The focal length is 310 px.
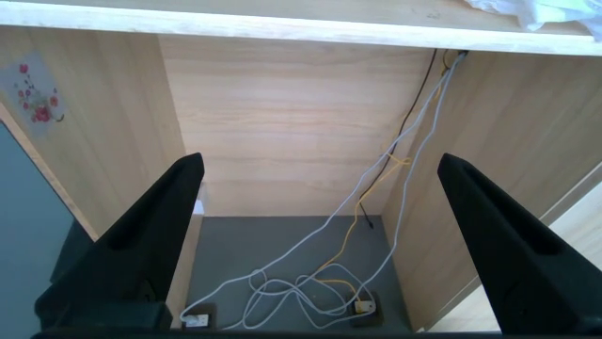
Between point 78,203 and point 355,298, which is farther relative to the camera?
point 355,298

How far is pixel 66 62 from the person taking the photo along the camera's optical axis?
1.305 ft

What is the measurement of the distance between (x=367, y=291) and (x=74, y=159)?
955mm

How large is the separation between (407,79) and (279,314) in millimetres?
813

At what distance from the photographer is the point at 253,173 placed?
1.075 meters

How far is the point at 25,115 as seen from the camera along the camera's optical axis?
0.333 meters

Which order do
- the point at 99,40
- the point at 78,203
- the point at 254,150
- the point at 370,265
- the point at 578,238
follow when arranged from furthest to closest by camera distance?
the point at 370,265 → the point at 254,150 → the point at 578,238 → the point at 99,40 → the point at 78,203

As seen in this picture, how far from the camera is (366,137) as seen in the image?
1005 millimetres

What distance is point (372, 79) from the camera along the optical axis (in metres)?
0.857

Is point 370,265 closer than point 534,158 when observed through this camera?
No

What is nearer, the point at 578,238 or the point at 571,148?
the point at 571,148

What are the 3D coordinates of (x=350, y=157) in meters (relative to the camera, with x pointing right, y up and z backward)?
(0.163, 0.061, -1.059)

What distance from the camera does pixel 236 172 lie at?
1068 millimetres

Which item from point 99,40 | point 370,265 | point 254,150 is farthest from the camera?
point 370,265

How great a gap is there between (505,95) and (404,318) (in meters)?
0.761

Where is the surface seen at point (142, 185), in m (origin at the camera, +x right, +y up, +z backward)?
(-0.327, -0.020, -0.653)

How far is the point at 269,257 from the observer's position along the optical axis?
3.746 ft

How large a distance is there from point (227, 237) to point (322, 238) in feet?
1.163

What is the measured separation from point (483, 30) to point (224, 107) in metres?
0.719

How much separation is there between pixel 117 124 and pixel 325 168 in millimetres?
678

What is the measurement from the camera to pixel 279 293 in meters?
1.065

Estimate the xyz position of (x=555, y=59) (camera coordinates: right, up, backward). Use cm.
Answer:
(43.6, 20.0, -54.5)

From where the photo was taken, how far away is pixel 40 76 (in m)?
0.353
